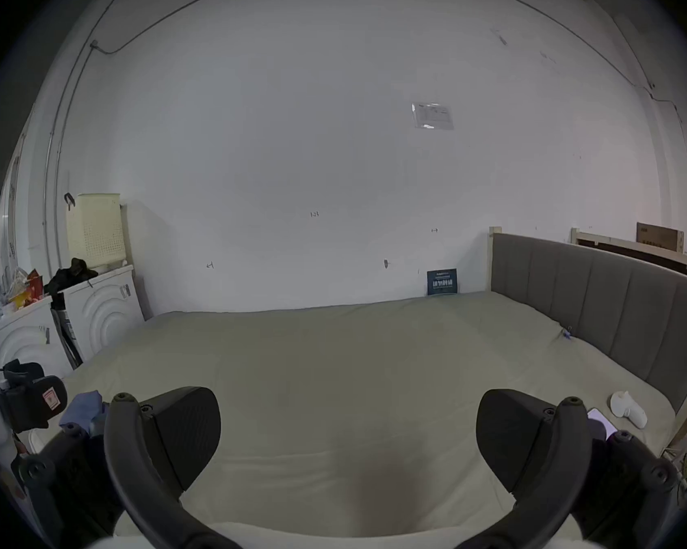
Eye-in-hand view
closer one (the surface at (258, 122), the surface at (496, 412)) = surface at (496, 412)
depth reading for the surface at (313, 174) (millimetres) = 1095
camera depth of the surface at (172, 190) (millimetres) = 1108
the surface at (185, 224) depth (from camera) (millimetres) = 1154
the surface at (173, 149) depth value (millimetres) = 1049
